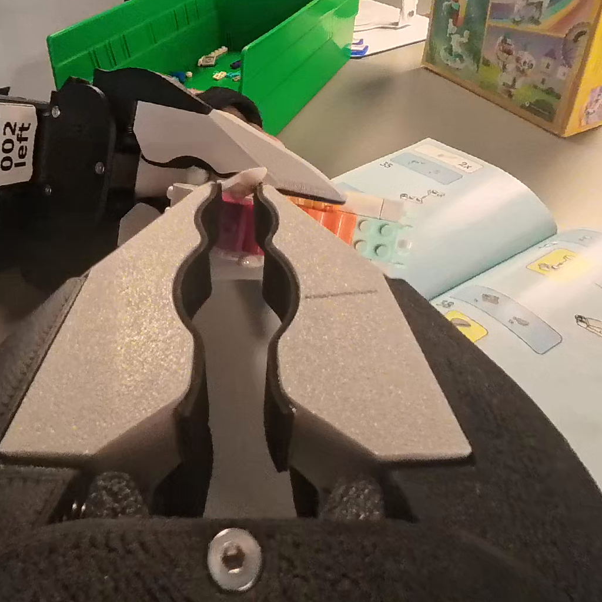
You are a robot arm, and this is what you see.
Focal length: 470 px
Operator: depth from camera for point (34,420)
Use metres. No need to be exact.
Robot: 0.07m
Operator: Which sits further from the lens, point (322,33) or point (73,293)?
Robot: point (322,33)
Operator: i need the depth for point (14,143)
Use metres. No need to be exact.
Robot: 0.20m
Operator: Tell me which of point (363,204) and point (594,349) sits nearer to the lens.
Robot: point (363,204)
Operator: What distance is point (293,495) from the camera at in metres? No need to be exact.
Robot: 0.22m
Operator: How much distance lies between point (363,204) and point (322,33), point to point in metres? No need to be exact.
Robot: 0.35m
